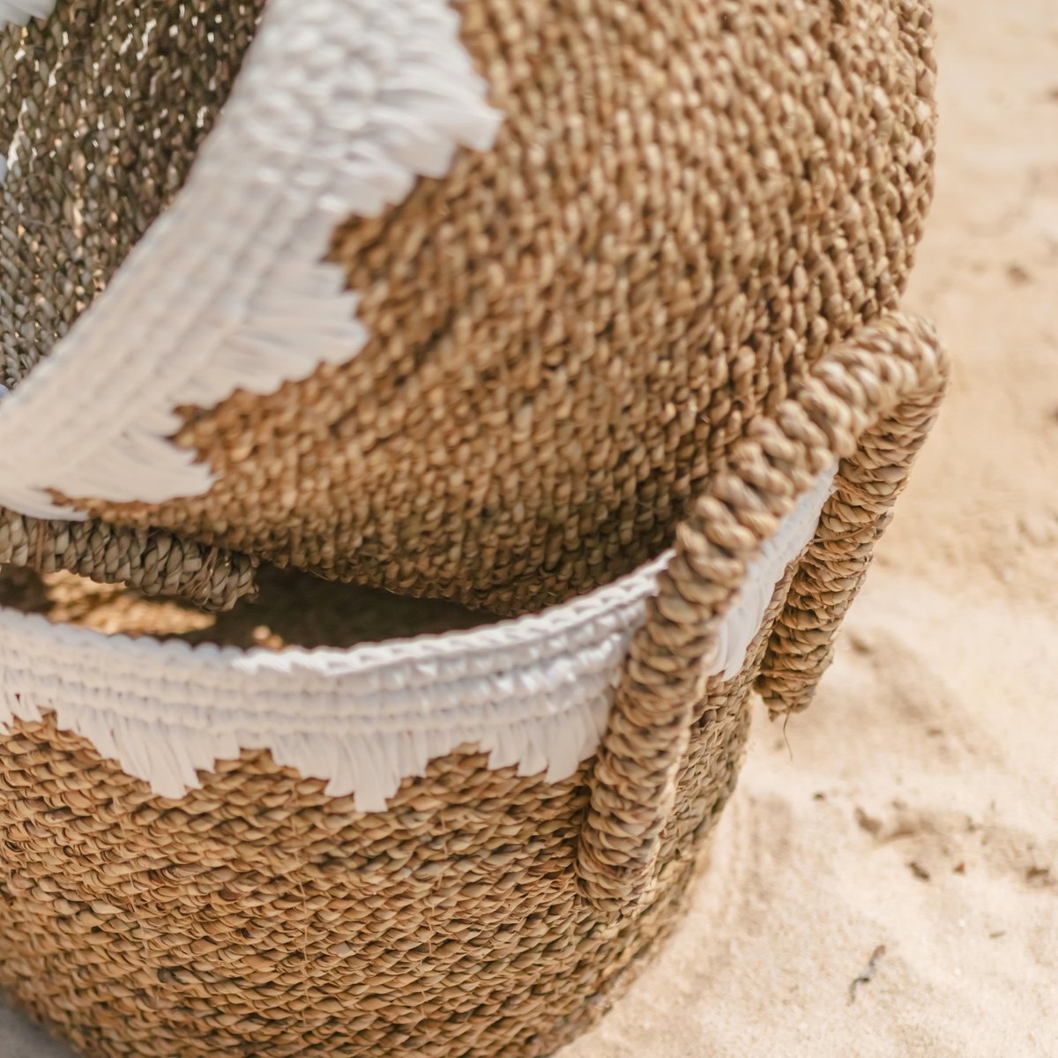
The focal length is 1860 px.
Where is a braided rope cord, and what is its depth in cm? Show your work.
Pixel: (709, 577)
Endpoints: (582, 890), (912, 318)
Apparent size = √((912 - 582)² + (890 - 318)²) = 660 px
Actual size ≈ 19.0 cm
Depth = focal length × actual size / apparent size = 1860 × 19.0 / 660 = 53.5 cm
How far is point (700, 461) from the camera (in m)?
0.564
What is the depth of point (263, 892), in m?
0.582
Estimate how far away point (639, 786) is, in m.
0.539
